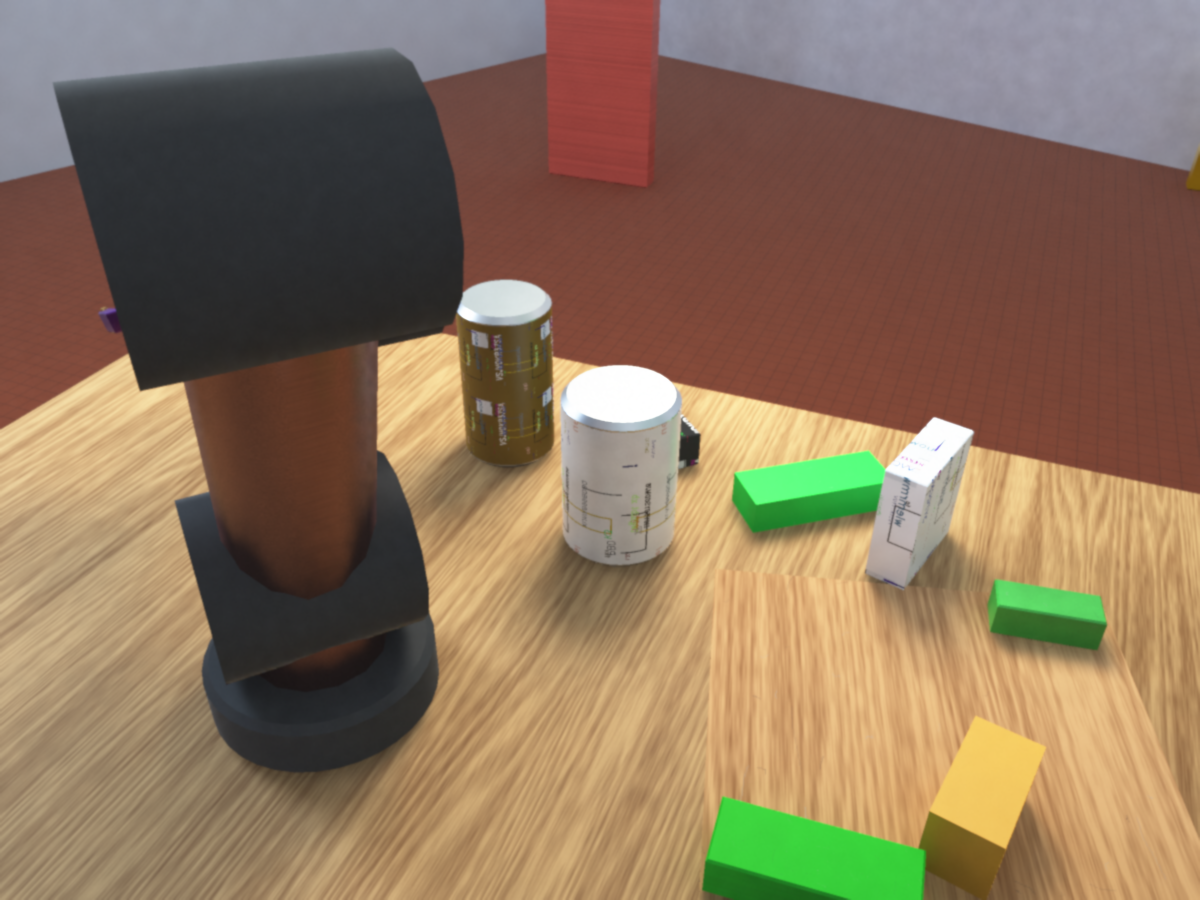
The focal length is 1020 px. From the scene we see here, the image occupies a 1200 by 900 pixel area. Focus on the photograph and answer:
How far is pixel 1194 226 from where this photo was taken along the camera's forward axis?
9.180ft

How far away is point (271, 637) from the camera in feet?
1.54

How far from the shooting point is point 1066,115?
132.47 inches

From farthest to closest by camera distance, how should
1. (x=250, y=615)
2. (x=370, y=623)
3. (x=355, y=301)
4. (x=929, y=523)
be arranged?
(x=929, y=523) > (x=370, y=623) > (x=250, y=615) > (x=355, y=301)

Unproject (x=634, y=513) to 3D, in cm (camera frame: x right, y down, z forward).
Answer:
(2.1, 3.9, 62.3)

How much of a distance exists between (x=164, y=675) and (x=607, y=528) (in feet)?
0.88

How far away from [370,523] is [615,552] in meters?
0.21

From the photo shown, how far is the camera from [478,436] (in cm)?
72.9

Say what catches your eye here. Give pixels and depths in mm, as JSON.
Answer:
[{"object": "block", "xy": [1046, 614], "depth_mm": 585}]

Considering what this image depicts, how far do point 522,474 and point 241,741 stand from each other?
286 millimetres

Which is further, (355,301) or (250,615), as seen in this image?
(250,615)

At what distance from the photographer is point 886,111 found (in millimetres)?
3706

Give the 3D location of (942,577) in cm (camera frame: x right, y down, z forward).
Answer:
(21.7, 8.1, 64.4)

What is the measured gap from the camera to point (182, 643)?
591mm

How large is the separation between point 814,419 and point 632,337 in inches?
57.36

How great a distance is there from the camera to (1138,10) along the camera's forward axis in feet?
10.17

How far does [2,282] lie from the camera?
244.7 cm

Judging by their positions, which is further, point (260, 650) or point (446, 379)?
point (446, 379)
